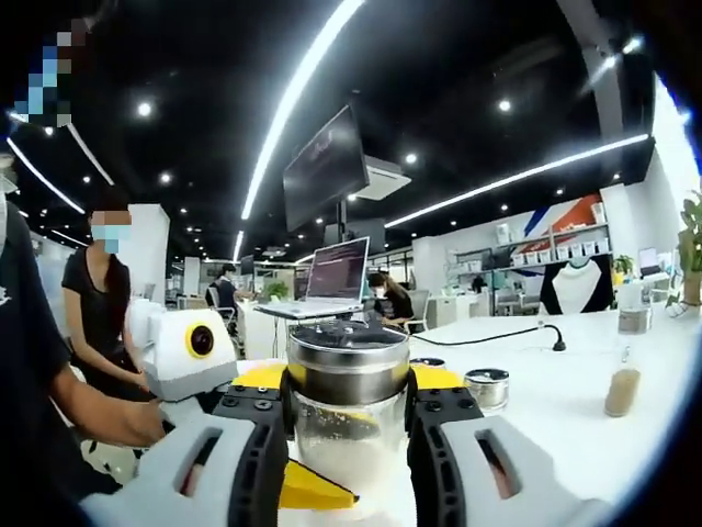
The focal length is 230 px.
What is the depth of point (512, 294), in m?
3.520
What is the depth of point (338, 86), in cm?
197.5
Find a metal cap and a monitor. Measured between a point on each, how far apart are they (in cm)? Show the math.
Metal cap: pixel (344, 362), depth ≈ 8.2 cm
Monitor: pixel (337, 271), depth ≈ 88.2 cm
Offset across the image ≈ 4.3 cm
Depth offset = 88.2 - 8.2 = 80.0 cm
Straight-line distance = √(offset across the image² + depth offset²) = √(4.3² + 80.0²) = 80.1 cm
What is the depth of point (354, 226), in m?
2.173
